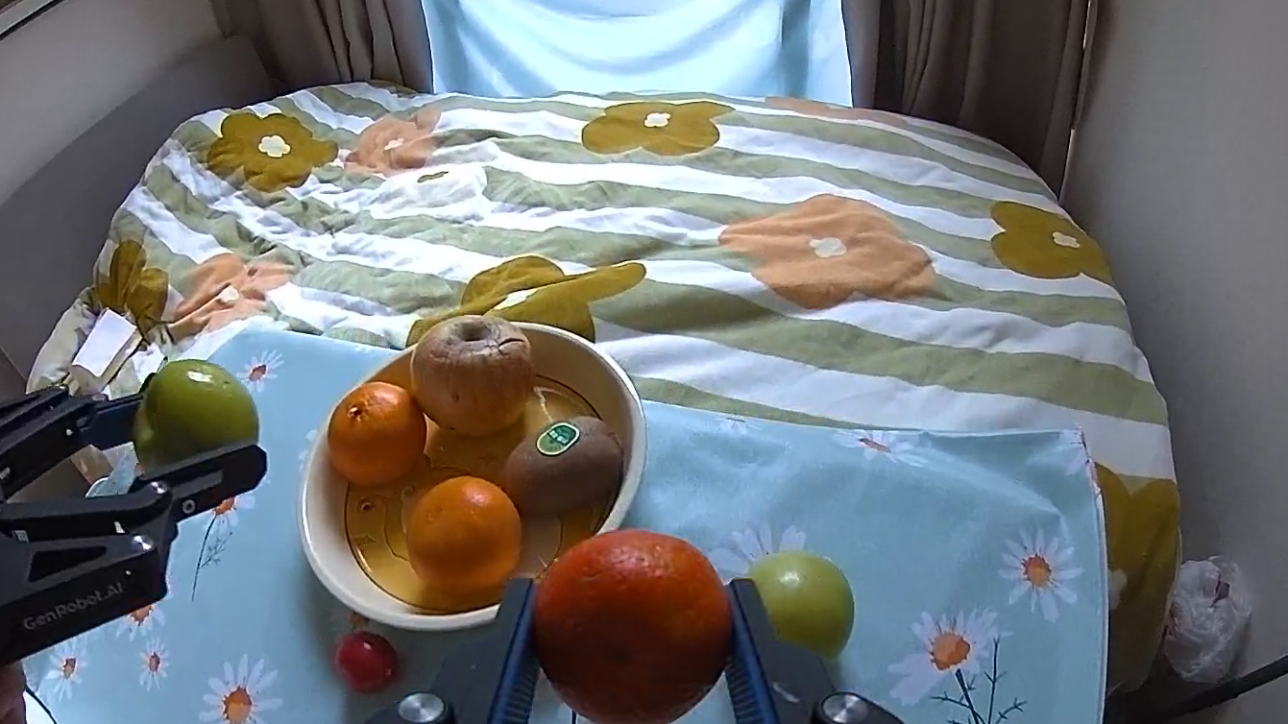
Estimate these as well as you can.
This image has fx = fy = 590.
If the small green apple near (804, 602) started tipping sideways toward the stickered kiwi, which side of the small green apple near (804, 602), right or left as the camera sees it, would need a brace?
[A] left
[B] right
A
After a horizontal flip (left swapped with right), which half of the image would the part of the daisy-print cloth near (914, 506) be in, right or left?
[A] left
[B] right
A
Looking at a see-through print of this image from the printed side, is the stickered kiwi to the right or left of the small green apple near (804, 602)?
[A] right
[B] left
B
